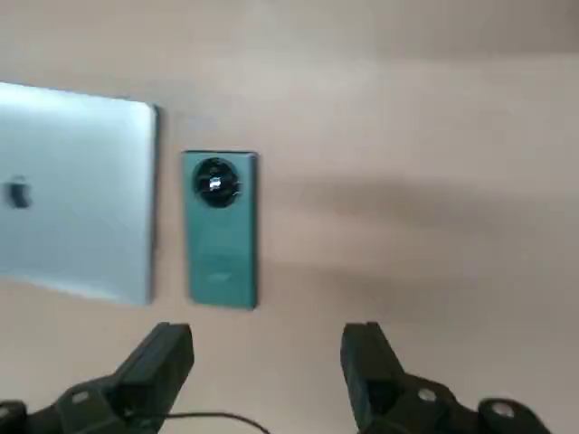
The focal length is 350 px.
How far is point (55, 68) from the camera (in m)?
0.333
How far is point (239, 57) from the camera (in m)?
0.301
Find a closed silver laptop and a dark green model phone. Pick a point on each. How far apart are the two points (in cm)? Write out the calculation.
Closed silver laptop: pixel (73, 226), depth ~ 36.1 cm
Dark green model phone: pixel (220, 231), depth ~ 33.2 cm
Gap in the image plane ~ 15.9 cm
Depth gap = 36.1 - 33.2 = 2.9 cm
Distance = sqrt(gap in the image plane**2 + depth gap**2) = sqrt(15.9**2 + 2.9**2) = 16.2 cm
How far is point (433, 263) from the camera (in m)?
0.312
